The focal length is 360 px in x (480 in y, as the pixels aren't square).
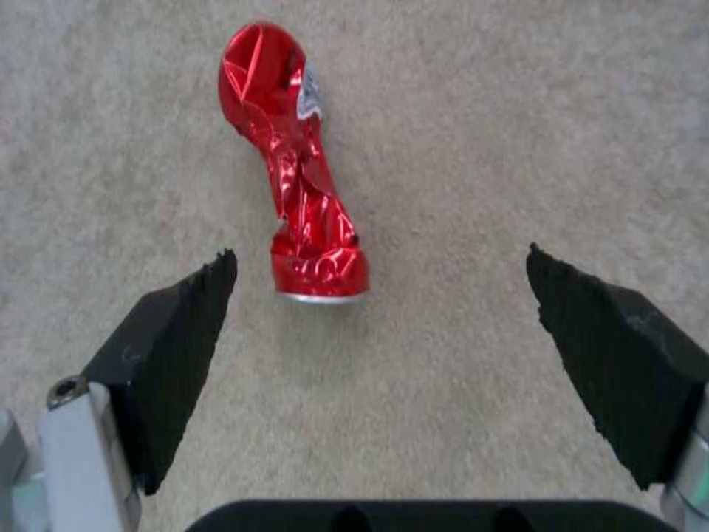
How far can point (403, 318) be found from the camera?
213 mm

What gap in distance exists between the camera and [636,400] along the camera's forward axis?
3.12 inches

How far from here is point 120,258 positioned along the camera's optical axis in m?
0.25

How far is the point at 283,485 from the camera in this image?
8.59 inches

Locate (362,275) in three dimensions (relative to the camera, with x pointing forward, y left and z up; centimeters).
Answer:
(17.6, -0.3, -0.5)

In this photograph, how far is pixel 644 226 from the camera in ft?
0.64

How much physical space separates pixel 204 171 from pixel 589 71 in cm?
24.4

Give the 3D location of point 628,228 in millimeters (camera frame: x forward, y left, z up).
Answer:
(195, -149, 14)

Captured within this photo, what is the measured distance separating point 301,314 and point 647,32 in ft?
0.76

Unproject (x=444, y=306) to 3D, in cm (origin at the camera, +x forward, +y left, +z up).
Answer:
(21.0, -5.2, -1.9)

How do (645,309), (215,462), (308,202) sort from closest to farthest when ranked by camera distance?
(645,309) < (308,202) < (215,462)

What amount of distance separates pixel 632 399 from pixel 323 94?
0.672 feet

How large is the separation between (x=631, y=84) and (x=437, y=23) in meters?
0.11

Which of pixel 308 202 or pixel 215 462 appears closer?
pixel 308 202

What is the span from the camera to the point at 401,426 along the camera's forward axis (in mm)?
209

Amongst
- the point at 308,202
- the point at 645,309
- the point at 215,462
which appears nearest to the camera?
the point at 645,309

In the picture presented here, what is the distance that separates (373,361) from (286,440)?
66 millimetres

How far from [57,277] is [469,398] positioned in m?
0.29

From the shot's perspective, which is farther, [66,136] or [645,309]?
[66,136]

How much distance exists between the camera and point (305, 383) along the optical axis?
0.725 feet

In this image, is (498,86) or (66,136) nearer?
(498,86)

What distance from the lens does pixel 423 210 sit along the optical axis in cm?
21.7

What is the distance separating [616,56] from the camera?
0.669ft
